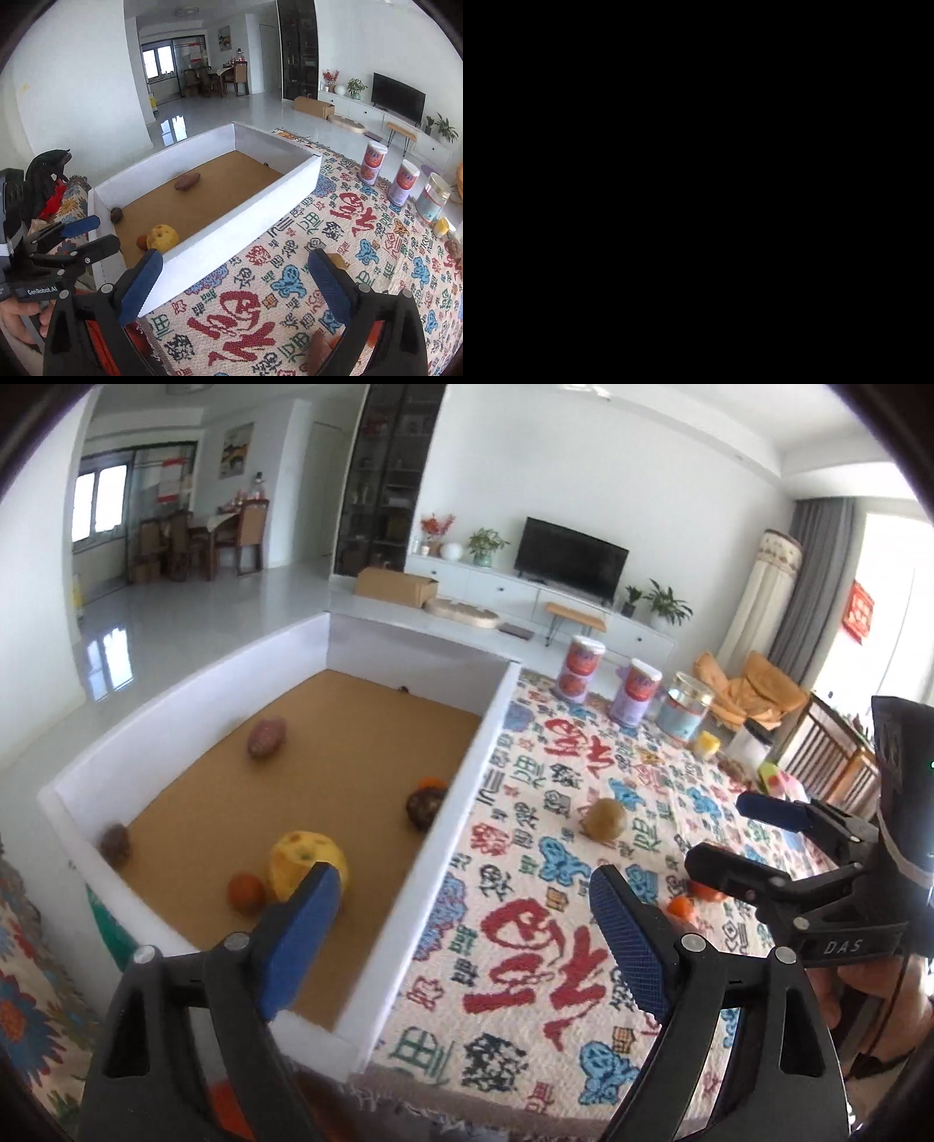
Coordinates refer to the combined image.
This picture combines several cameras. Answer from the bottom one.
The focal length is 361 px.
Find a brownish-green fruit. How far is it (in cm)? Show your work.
Pixel: (607, 818)
Opposite edges: (590, 840), (619, 802)
Size in pixels = sqrt((619 - 590)**2 + (840 - 802)**2) = 48 px
Physical size ~ 5.1 cm
Depth = focal length * physical size / size in pixels = 361 * 5.1 / 48 = 38.4 cm
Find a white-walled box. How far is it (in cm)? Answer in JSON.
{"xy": [469, 787], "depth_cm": 25.4}
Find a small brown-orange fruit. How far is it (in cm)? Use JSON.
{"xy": [247, 892], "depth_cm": 22.0}
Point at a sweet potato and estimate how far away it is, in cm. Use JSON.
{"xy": [265, 738], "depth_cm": 34.2}
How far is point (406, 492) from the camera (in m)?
2.419
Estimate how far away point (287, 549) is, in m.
3.450
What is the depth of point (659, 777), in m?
0.519
